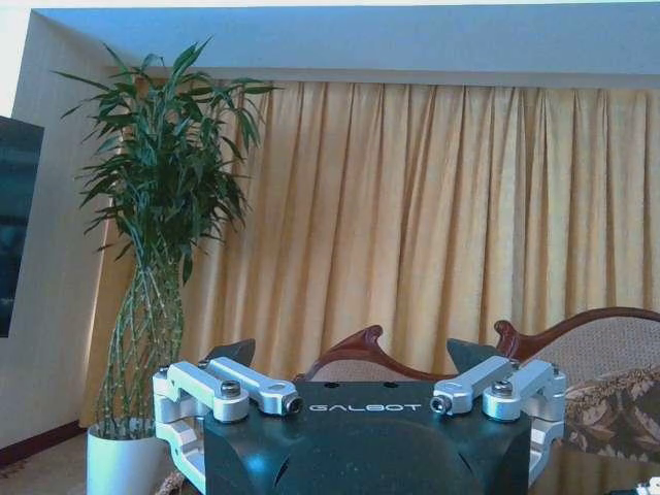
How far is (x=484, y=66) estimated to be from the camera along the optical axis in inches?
84.93

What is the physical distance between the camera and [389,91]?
8.298 feet

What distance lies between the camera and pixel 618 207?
229.4 centimetres

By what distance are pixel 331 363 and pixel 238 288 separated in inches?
35.64

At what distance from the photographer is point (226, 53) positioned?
7.383 ft

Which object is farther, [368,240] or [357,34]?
[368,240]

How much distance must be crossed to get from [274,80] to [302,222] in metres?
0.938

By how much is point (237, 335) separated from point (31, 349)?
1091 mm

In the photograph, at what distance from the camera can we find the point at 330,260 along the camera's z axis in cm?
245.0

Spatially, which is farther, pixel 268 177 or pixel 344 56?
pixel 268 177

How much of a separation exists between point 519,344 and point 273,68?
203.8 cm

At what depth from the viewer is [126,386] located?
6.135 feet

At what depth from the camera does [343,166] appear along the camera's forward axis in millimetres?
2514

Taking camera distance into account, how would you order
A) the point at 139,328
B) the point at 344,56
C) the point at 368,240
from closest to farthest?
the point at 139,328, the point at 344,56, the point at 368,240

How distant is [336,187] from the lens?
2.502 m

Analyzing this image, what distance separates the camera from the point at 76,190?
238.4 centimetres

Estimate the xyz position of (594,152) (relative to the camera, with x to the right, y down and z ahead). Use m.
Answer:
(1.530, -0.587, 2.351)

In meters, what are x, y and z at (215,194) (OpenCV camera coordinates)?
(-0.544, -0.272, 1.893)

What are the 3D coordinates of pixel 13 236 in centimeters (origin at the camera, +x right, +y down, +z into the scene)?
(-138.4, -7.0, 175.5)

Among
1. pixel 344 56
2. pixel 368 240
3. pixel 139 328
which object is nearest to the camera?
pixel 139 328

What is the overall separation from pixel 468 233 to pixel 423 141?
2.036 feet

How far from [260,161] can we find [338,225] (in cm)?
65.3

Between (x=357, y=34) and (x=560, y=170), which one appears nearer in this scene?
(x=357, y=34)
